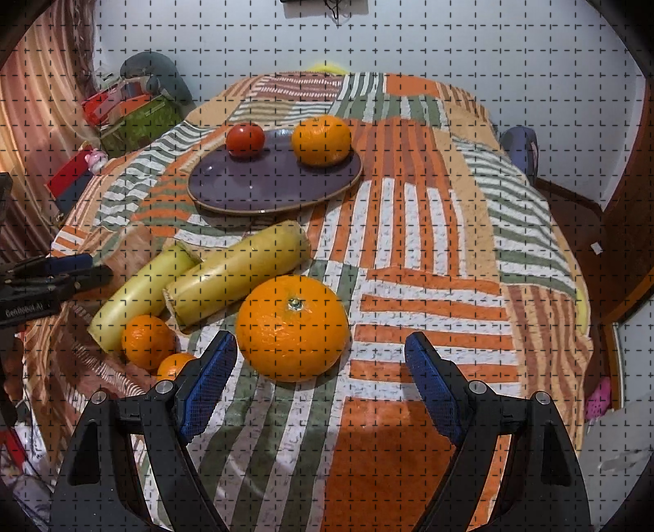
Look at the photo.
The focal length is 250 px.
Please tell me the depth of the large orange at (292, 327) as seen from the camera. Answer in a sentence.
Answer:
The large orange at (292, 327) sits about 12.3 cm away.
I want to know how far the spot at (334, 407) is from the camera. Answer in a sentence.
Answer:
Its depth is about 13.4 cm.
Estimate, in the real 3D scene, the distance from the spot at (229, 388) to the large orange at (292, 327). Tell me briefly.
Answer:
Roughly 6.4 cm.
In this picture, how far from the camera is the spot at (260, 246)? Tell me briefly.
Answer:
16.5 cm or so.
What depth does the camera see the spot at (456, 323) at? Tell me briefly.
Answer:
Estimated at 15.3 cm.
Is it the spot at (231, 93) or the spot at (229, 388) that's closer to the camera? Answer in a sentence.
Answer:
The spot at (229, 388) sits closer.
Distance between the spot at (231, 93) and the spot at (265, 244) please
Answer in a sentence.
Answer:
I get 52.3 cm.
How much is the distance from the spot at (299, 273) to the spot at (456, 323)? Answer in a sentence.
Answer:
They're about 12.1 cm apart.
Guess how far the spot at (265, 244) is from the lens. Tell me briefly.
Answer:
Looks like 16.7 cm.
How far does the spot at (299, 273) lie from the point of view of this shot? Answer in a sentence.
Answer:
I'd say 19.1 cm.
